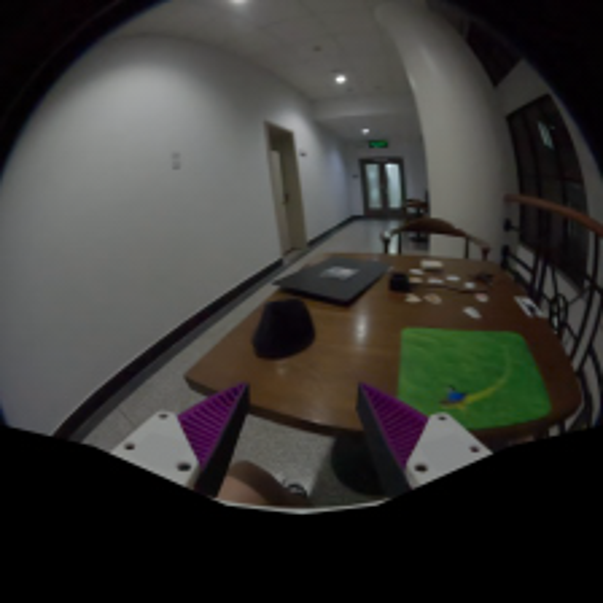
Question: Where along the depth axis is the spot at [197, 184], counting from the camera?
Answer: The spot at [197, 184] sits about 1.659 m away.

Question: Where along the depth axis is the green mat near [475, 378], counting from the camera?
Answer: The green mat near [475, 378] sits about 0.245 m away.

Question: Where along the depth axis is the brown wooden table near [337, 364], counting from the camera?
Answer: The brown wooden table near [337, 364] sits about 0.328 m away.

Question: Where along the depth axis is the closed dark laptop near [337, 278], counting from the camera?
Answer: The closed dark laptop near [337, 278] sits about 0.615 m away.

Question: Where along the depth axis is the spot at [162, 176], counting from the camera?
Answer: The spot at [162, 176] sits about 1.326 m away.

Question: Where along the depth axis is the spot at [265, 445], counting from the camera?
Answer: The spot at [265, 445] sits about 0.880 m away.

